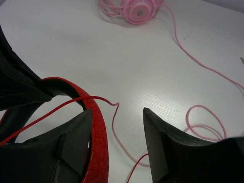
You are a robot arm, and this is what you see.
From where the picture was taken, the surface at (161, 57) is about 47.3 cm away.
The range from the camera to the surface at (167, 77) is 45.2 cm.
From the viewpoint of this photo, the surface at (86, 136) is 12.5 cm away.
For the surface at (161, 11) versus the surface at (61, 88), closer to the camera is the surface at (61, 88).
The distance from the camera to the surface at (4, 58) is 16.0 cm.
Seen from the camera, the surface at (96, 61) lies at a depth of 46.5 cm.
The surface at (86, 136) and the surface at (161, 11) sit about 54.3 cm from each other.
